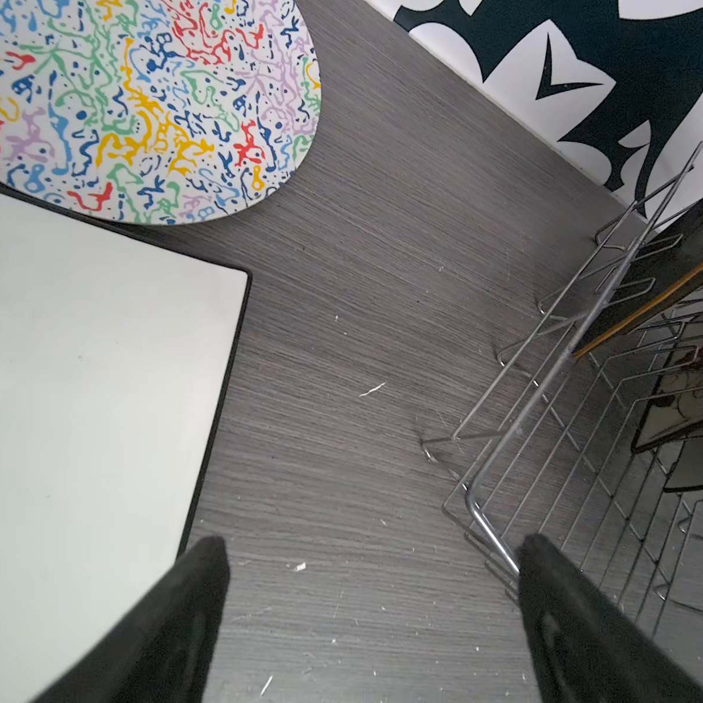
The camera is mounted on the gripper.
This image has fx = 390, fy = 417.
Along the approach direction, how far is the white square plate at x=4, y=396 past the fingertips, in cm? Roughly 10.2 cm ahead of the tips.
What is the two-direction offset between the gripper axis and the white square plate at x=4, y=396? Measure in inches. The in-plane displacement from the gripper axis to the white square plate at x=4, y=396 amounts to 7.0 in to the left and 0.9 in down.
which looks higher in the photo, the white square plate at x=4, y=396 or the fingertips In the photo, the white square plate at x=4, y=396 appears higher than the fingertips.
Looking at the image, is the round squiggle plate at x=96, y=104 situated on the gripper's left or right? From what I can see, left.
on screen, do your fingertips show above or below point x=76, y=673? The fingertips appear above point x=76, y=673 in the picture.
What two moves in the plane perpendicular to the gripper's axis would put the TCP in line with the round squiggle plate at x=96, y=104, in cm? The sideways and vertical offset from the gripper's axis to the round squiggle plate at x=96, y=104 is 16.2 cm to the left and 9.9 cm up.
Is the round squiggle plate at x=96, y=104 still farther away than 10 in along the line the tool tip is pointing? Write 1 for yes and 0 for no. 0
